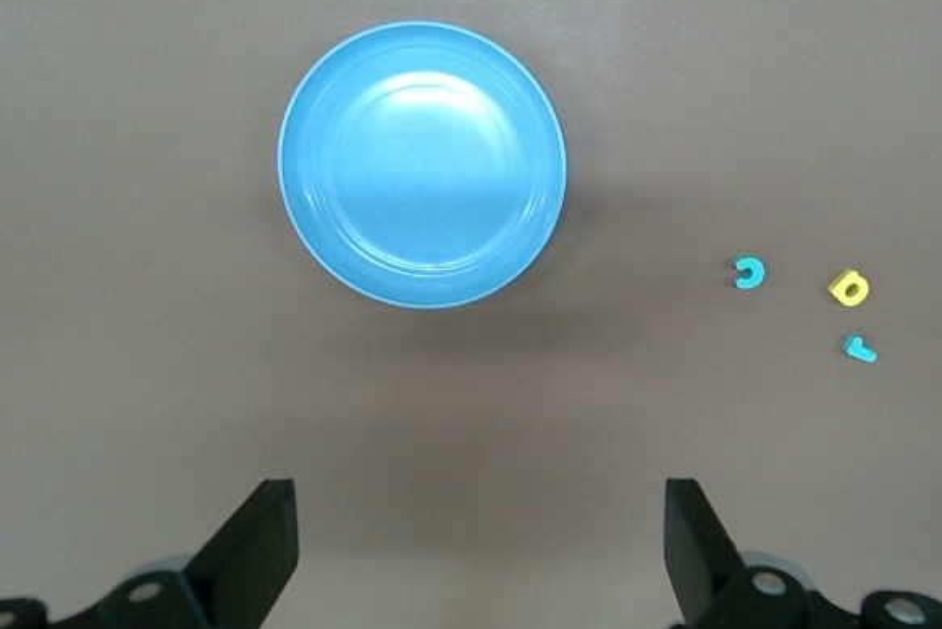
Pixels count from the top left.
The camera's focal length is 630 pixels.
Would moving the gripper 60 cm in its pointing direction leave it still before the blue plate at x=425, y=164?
No.
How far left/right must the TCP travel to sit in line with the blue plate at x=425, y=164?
6.0 cm left or so.
